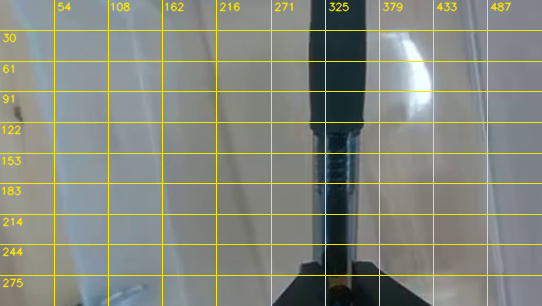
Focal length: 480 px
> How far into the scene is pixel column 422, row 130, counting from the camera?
The distance between the lens and pixel column 422, row 130 is 6.8 inches.
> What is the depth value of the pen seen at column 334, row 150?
Seen from the camera, the pen seen at column 334, row 150 lies at a depth of 3.8 inches.
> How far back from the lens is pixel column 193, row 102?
Relative to the camera, pixel column 193, row 102 sits at a depth of 7.1 inches.
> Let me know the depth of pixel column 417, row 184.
From where the picture was taken, pixel column 417, row 184 is about 6.8 inches away.
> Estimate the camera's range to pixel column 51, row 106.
Pixel column 51, row 106 appears at a camera distance of 7.3 inches.
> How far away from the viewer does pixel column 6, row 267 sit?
The camera is separated from pixel column 6, row 267 by 7.4 inches.
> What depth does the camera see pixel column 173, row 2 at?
Relative to the camera, pixel column 173, row 2 sits at a depth of 7.1 inches.
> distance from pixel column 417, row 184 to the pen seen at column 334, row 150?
Measured point to point, pixel column 417, row 184 and the pen seen at column 334, row 150 are 3.4 inches apart.
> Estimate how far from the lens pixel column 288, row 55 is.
As far as I can tell, pixel column 288, row 55 is 7.0 inches from the camera.
